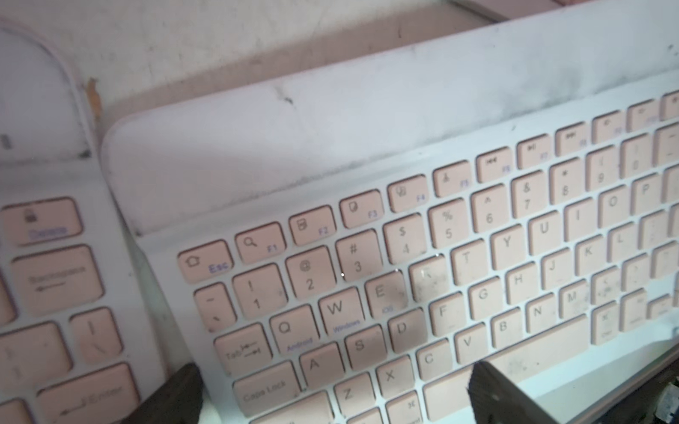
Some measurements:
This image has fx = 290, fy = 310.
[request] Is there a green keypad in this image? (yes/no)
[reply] No.
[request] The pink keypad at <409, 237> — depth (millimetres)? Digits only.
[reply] 101
